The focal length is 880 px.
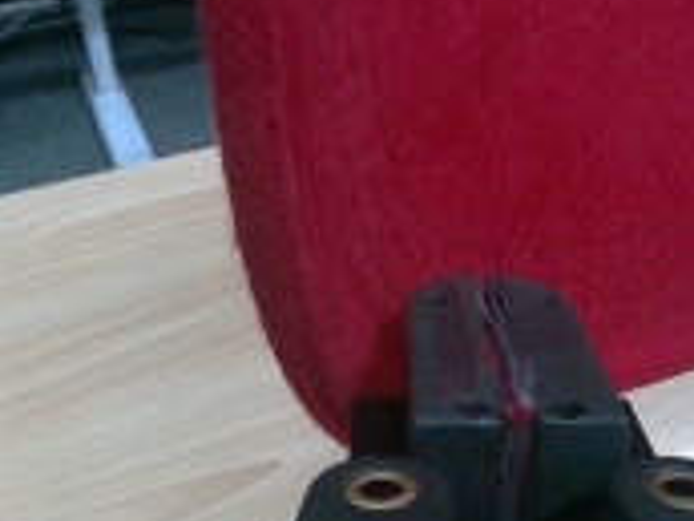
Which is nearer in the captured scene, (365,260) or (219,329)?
(365,260)

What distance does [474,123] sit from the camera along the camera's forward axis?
0.114 metres

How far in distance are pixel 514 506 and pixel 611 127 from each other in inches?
2.62

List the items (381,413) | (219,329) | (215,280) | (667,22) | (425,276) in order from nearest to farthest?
(381,413) < (425,276) < (667,22) < (219,329) < (215,280)

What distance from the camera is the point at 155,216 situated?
0.395 m

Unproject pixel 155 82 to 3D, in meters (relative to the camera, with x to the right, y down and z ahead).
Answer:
(-0.370, -0.343, 1.763)

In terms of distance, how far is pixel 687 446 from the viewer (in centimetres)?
28.7

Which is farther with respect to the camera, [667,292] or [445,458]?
[667,292]

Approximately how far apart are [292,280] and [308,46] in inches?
1.17

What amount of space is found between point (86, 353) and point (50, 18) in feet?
5.947

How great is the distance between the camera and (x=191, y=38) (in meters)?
1.918

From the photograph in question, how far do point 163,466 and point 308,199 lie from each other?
19.3 centimetres

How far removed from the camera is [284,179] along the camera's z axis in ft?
0.362

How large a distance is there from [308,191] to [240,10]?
25 mm

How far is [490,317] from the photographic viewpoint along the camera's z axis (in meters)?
0.100

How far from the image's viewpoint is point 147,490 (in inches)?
10.94

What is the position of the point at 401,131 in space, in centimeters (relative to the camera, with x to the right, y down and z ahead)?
(0.7, -1.5, 10.5)

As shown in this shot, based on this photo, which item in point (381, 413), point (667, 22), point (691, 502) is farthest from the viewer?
point (667, 22)

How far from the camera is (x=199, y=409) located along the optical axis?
12.01 inches

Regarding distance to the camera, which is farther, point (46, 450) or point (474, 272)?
point (46, 450)

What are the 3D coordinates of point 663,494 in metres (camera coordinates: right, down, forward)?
(0.027, 0.020, 0.071)

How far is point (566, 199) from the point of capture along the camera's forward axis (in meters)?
0.128
